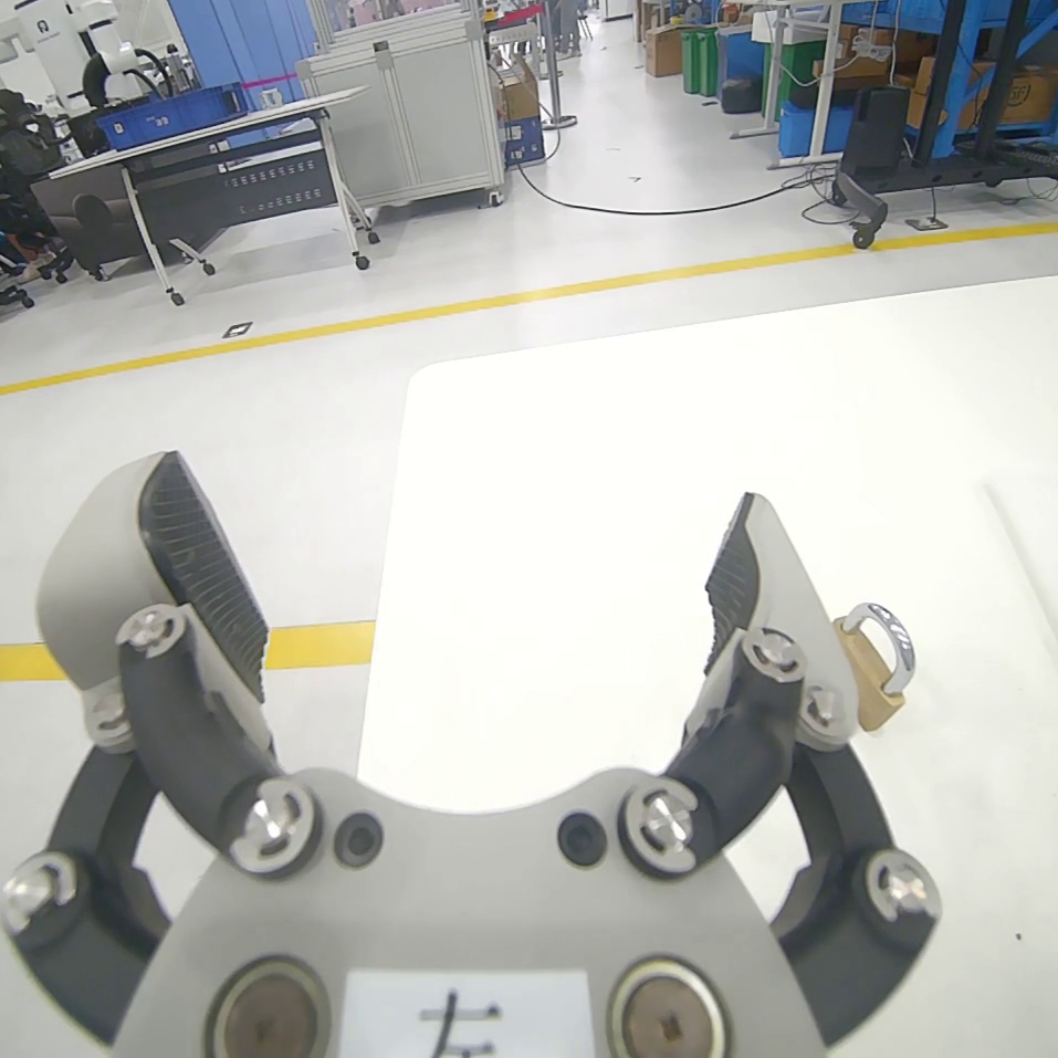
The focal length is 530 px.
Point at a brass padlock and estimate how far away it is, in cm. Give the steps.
Location: (880, 687)
Edges: (865, 604), (893, 714)
Apparent size = sqrt((893 - 865)^2 + (714 - 604)^2) = 114 px
True size ≈ 5.3 cm
Depth = focal length * true size / apparent size = 530 * 5.3 / 114 = 24.6 cm
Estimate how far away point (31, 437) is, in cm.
219.6
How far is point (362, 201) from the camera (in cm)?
308.1
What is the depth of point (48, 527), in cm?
174.5
